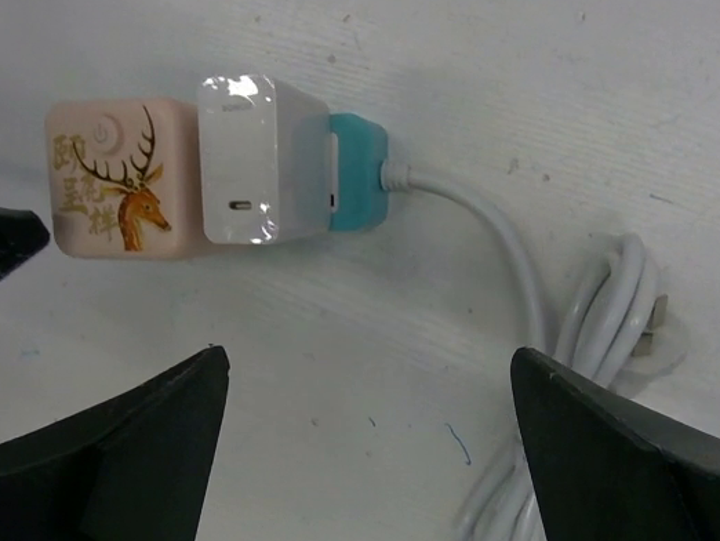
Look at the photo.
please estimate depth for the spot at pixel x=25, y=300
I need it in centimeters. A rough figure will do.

32 cm

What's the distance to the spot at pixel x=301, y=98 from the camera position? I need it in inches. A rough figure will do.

8 in

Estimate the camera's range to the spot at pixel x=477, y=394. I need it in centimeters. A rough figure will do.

26 cm

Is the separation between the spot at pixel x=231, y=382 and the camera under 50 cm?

yes

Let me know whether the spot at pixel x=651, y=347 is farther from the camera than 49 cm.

no

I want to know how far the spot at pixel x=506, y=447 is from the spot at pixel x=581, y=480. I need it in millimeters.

168 mm

